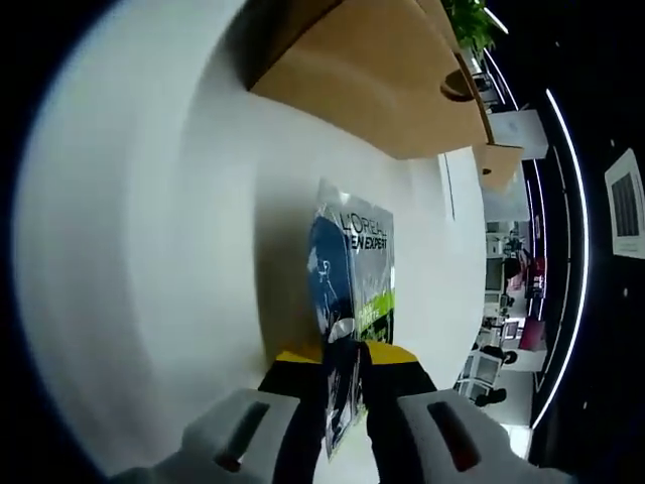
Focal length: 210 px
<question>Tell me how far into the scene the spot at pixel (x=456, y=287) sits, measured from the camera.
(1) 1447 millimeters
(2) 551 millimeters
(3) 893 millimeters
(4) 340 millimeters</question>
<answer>(4) 340 millimeters</answer>
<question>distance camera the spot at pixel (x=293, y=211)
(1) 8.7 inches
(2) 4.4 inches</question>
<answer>(2) 4.4 inches</answer>
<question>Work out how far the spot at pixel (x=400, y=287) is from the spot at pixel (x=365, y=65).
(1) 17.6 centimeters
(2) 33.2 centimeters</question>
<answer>(1) 17.6 centimeters</answer>
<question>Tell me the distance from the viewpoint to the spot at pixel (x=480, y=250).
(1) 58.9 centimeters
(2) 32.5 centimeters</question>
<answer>(1) 58.9 centimeters</answer>
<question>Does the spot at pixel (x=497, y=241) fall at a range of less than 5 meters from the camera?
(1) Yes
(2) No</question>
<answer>(1) Yes</answer>
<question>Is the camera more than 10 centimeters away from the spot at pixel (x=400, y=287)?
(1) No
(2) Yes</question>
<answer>(2) Yes</answer>
